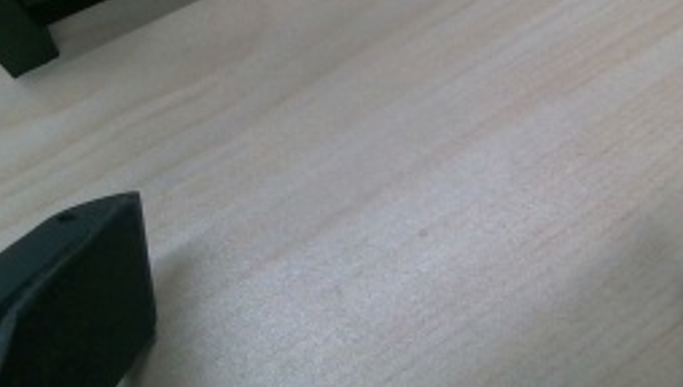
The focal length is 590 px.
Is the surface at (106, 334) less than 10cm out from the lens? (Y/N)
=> Y
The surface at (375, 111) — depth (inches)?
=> About 4.6in
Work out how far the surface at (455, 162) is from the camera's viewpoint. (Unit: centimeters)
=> About 11.1cm
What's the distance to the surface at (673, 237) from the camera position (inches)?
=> About 4.0in
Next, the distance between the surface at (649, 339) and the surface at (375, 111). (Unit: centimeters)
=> About 6.4cm
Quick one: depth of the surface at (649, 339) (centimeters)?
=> About 9.6cm
